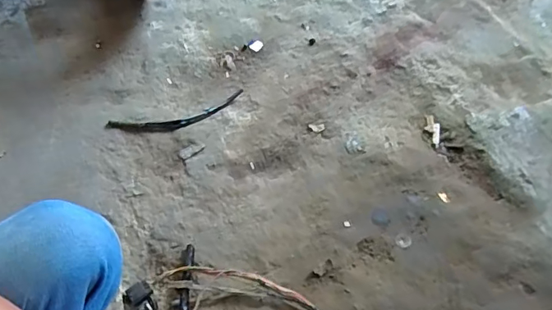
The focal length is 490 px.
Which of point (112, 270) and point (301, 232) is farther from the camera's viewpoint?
point (301, 232)

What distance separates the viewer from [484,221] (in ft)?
3.048

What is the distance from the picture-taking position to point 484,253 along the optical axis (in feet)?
2.935

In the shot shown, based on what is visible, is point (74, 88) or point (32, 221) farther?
point (74, 88)

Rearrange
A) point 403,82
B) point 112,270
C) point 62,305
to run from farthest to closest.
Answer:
1. point 403,82
2. point 112,270
3. point 62,305

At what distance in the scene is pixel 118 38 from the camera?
1.024 m

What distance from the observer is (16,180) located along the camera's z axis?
77.7 centimetres

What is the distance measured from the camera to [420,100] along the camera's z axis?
108.5 cm

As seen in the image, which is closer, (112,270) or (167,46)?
(112,270)

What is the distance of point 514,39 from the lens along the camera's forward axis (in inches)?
48.94

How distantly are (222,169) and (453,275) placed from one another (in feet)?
1.390

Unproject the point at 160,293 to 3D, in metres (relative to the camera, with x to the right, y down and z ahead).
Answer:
(-0.185, 0.222, 0.755)

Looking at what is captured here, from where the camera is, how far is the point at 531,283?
2.874ft

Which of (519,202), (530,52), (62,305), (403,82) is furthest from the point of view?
(530,52)

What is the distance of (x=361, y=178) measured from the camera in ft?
3.084

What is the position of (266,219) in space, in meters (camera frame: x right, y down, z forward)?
(-0.020, 0.112, 0.852)

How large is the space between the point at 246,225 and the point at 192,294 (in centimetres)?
15.3

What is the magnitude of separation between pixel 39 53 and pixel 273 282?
2.197 ft

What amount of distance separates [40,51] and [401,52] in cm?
77.5

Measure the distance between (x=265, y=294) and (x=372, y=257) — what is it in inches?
8.04

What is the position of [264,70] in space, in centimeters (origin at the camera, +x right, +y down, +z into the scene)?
(-3.1, -17.8, 106.6)

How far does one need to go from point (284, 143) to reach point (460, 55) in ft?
1.595

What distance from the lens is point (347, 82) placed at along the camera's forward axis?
3.512 ft
